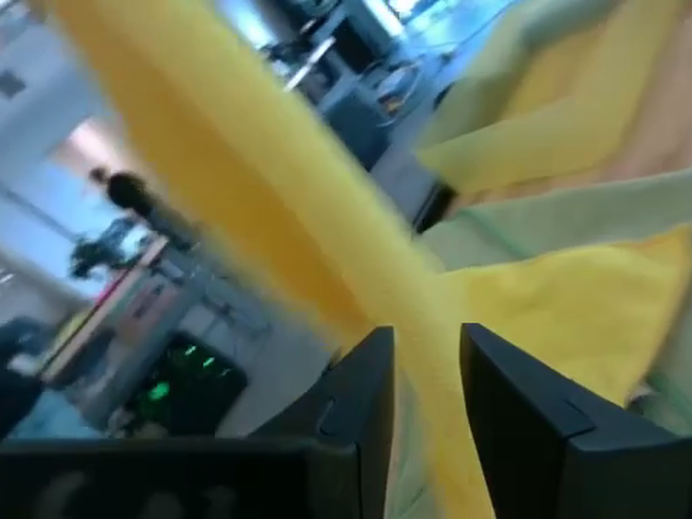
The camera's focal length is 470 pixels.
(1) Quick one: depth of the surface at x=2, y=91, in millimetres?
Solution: 3200 mm
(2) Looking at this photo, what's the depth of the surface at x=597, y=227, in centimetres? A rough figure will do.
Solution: 30 cm
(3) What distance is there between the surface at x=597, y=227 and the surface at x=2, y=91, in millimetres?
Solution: 3915 mm
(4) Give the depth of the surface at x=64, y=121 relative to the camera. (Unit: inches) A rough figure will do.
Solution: 133 in
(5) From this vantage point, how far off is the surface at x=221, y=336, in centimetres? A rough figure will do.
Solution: 309 cm
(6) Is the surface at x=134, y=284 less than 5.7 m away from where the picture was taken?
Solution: Yes
